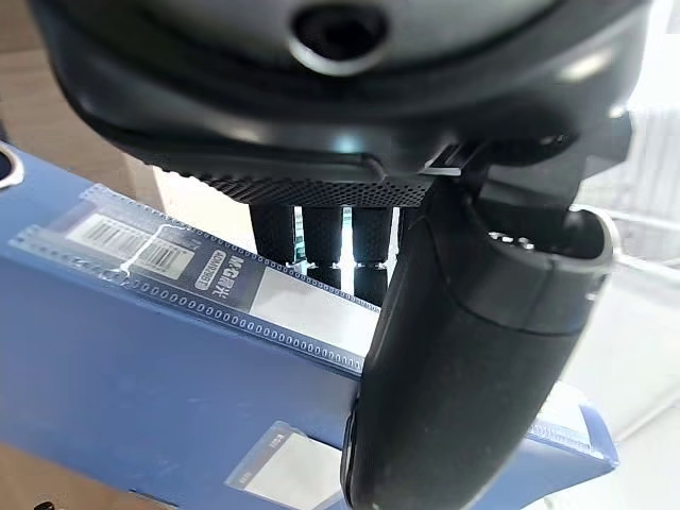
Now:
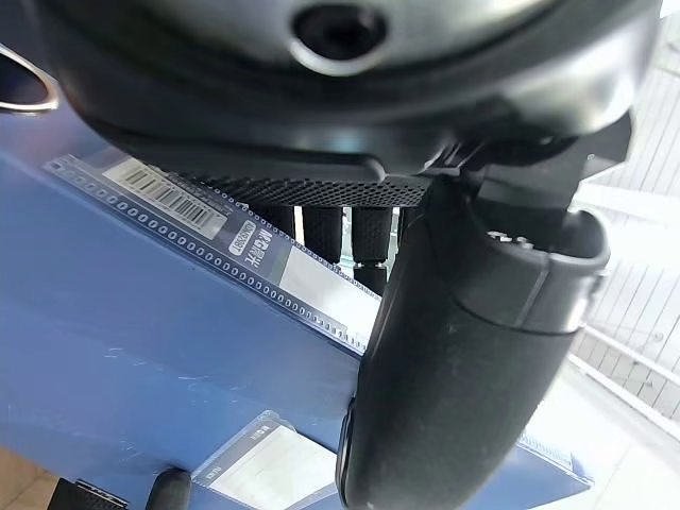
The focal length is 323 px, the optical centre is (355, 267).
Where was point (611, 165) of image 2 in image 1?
on the gripper
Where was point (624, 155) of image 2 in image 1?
on the gripper
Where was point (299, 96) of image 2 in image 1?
on the gripper
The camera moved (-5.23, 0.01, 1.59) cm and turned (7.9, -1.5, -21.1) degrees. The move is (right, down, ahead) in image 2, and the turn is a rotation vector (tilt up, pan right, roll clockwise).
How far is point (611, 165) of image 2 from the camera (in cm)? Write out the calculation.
Same point in image 1: it moves with the camera, so can't triangulate
Depth by eye: about 6.2 cm
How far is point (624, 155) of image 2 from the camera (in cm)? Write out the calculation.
Same point in image 1: it moves with the camera, so can't triangulate
Depth by eye: about 6.2 cm
